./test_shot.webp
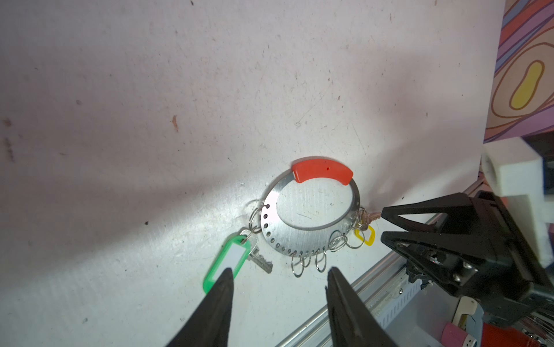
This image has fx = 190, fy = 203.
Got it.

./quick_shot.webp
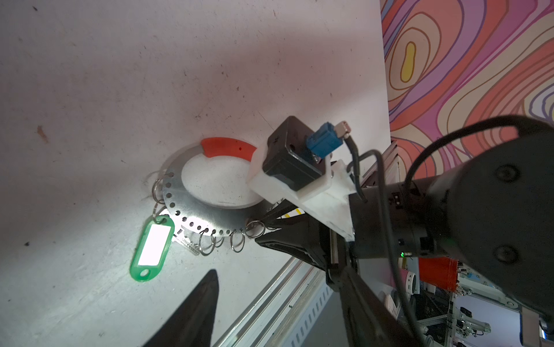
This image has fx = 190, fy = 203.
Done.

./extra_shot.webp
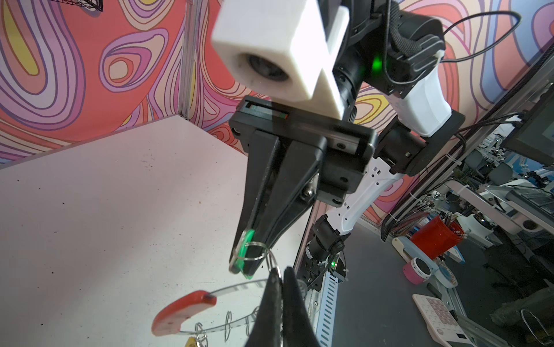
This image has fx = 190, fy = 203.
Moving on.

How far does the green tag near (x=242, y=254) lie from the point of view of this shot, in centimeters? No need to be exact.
11 centimetres
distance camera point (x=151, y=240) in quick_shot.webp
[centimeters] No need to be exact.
15 centimetres
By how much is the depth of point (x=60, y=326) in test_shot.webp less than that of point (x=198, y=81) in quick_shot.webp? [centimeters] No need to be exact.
7 centimetres
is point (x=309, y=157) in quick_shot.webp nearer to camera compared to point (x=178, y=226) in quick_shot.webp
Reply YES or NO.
YES
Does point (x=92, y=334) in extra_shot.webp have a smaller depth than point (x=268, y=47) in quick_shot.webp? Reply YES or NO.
NO
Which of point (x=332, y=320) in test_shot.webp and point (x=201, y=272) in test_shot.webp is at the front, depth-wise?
point (x=332, y=320) in test_shot.webp
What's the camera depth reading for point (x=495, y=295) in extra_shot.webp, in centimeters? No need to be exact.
198 centimetres
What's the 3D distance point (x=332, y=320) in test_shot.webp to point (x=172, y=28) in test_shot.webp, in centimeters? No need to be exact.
16 centimetres
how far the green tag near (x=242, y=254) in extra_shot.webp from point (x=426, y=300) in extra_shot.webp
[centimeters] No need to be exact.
77 centimetres
